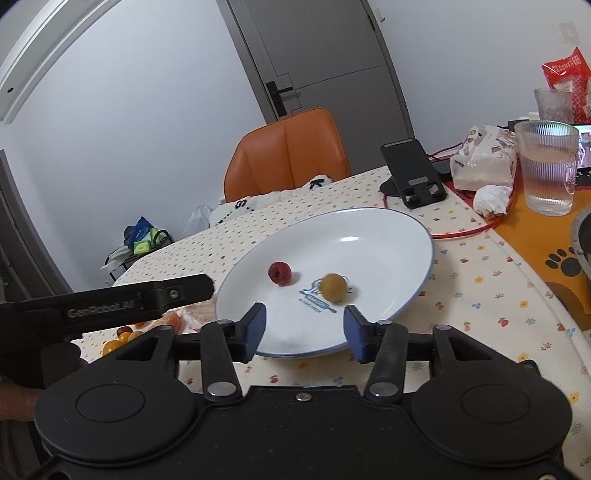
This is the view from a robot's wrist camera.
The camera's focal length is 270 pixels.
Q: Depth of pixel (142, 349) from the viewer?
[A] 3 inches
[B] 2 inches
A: A
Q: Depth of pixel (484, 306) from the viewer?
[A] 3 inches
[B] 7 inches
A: B
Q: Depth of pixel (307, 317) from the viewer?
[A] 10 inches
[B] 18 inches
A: A
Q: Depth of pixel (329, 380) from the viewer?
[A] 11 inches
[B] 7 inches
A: B
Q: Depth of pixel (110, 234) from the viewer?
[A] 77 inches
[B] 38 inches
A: A
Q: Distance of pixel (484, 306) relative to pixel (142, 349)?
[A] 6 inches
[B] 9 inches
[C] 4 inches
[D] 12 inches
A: B
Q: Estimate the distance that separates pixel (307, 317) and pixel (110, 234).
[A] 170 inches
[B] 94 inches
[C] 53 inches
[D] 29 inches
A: B
